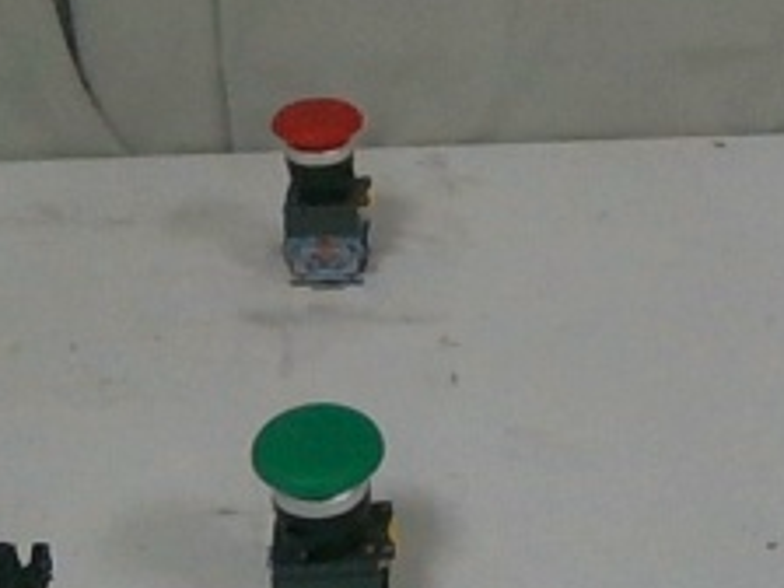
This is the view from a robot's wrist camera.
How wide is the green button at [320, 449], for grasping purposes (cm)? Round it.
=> 4 cm.
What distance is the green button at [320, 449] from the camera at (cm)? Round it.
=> 40 cm.
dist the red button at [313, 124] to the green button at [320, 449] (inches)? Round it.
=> 8 in.
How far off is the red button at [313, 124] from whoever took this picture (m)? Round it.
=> 0.58 m.
